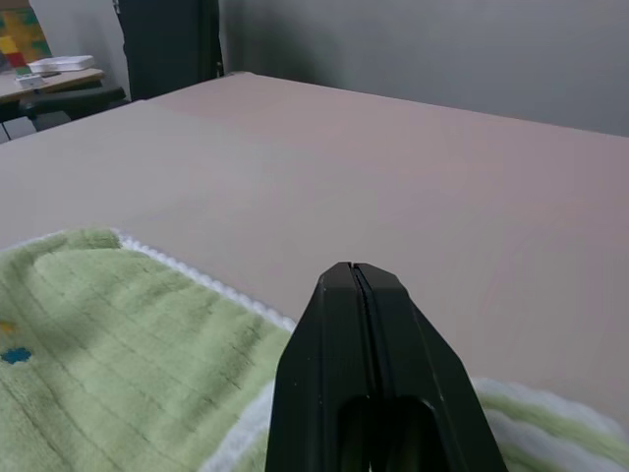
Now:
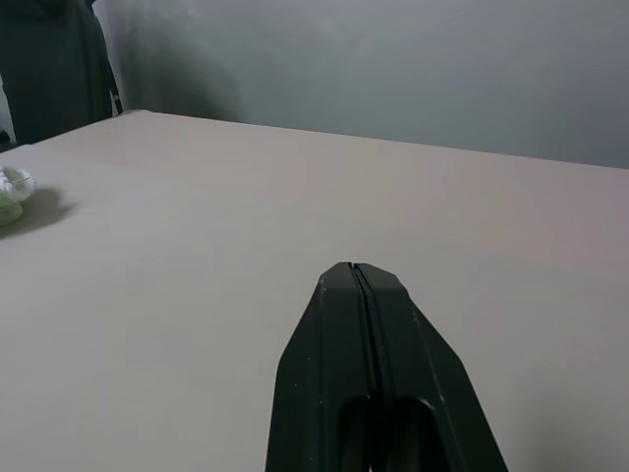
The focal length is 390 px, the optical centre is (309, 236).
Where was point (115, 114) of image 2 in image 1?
[218, 75]
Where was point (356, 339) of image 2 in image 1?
on the gripper
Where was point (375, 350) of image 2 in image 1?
on the gripper
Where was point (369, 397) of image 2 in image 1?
on the gripper
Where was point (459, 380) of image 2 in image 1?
on the gripper
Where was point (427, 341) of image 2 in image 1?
on the gripper
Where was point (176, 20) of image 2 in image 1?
out of view
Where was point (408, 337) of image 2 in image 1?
on the gripper
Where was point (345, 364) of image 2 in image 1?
on the gripper
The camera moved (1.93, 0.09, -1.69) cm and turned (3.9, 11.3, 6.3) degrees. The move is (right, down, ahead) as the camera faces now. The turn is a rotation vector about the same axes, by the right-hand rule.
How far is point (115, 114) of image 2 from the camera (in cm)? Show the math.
In image 1: (218, 75)
Lens distortion: small
Corrected for the turn = (218, 75) rotated by (-3.9, -11.3, -6.3) degrees = (118, 111)
Disparity in x = 118 − 115 = 3 px, too small to triangulate
Depth by eye ≈ 85.9 cm
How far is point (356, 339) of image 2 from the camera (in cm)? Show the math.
In image 1: it moves with the camera, so can't triangulate
Depth by eye ≈ 6.5 cm
